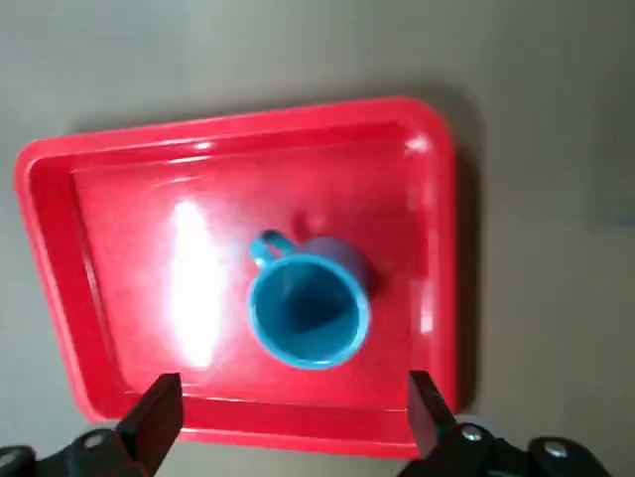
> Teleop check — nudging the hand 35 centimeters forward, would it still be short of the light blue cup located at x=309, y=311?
no
